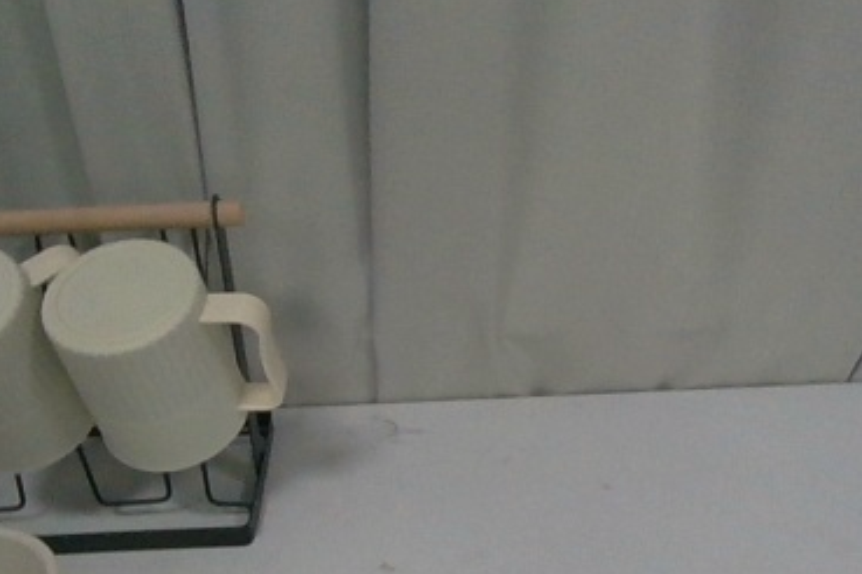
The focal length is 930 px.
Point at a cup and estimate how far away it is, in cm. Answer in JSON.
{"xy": [134, 320], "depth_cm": 42.6}
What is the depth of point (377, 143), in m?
0.53
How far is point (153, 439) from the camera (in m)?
0.47
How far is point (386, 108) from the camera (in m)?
0.51
